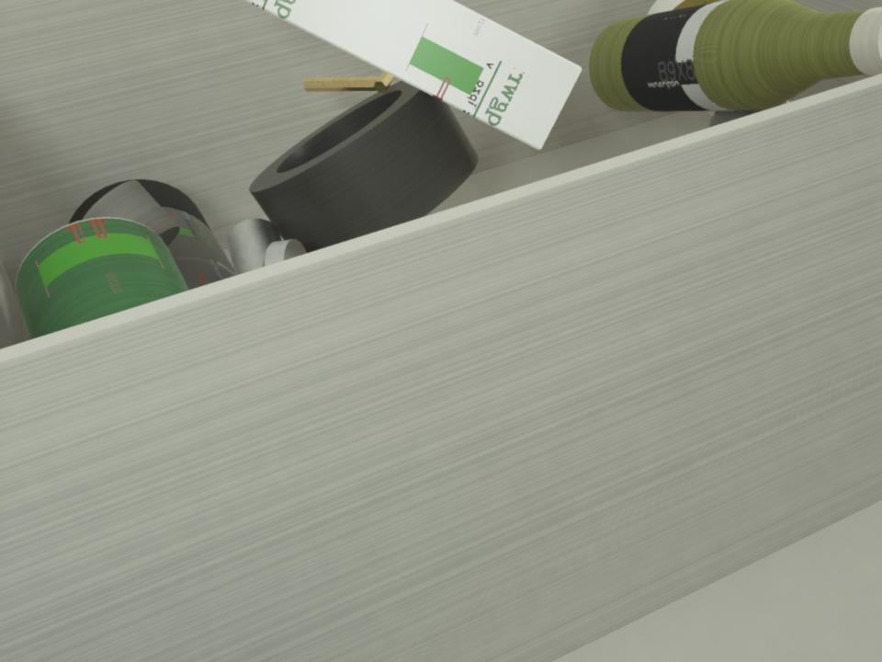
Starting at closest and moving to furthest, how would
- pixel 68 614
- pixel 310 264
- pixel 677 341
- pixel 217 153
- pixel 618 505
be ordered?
pixel 310 264 → pixel 68 614 → pixel 677 341 → pixel 618 505 → pixel 217 153

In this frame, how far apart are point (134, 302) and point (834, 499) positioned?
0.313 meters

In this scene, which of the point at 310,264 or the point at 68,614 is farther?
the point at 68,614

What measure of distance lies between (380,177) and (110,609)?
237 millimetres

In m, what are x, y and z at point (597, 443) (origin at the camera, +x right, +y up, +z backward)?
(0.055, -0.039, -0.333)

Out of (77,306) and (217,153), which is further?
(217,153)

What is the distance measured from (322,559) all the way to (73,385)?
105mm

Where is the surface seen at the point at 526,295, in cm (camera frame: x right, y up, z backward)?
(2.5, 1.0, -28.2)

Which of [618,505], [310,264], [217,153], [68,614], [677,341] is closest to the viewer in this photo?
[310,264]

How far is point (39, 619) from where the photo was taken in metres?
0.265

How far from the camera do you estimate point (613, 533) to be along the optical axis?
367 mm

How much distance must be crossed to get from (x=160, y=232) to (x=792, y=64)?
32.4 cm

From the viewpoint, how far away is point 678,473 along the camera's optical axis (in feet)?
1.197

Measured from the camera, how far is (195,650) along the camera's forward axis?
0.981 feet

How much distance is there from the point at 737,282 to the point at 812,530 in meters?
0.172

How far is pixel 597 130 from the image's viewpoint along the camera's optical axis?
0.768 m

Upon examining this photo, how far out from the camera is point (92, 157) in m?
0.603

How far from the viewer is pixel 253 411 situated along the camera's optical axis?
260 mm

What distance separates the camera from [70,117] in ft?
1.917

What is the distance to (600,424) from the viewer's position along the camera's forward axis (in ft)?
1.078

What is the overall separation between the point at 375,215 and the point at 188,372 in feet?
0.714

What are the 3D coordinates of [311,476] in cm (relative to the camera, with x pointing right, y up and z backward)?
(-3.8, -4.3, -28.2)
